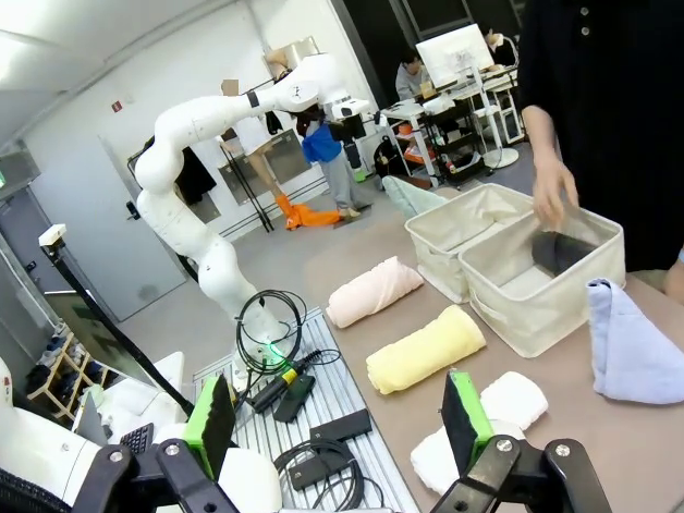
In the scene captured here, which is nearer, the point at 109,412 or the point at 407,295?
the point at 407,295

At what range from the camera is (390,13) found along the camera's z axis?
4251mm

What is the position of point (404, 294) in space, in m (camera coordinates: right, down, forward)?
(0.152, 0.092, 0.945)

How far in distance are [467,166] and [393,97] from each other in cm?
176.2

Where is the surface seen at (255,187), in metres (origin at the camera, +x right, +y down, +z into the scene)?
(-0.961, -0.764, 4.276)

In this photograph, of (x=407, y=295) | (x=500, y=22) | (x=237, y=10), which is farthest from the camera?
(x=500, y=22)

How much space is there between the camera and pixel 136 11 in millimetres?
2486

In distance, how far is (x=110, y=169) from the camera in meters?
3.584

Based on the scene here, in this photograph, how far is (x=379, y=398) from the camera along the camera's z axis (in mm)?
718

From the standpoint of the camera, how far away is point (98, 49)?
276.0cm

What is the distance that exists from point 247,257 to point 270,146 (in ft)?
3.916

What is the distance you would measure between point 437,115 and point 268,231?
2.182 meters

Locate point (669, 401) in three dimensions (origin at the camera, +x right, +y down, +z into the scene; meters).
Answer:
(0.487, 0.211, 0.411)

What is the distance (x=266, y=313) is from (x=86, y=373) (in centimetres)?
265.6

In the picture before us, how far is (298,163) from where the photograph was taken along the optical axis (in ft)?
14.348

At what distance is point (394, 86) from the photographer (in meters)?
4.589

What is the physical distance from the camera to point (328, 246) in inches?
133.13

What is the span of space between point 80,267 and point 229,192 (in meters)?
1.925

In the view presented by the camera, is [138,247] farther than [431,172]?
Yes

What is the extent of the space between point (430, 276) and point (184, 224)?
633 mm

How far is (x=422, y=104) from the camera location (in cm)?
354.0

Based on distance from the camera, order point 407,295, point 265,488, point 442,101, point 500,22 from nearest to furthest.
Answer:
point 265,488 < point 407,295 < point 442,101 < point 500,22

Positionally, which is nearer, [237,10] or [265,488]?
[265,488]
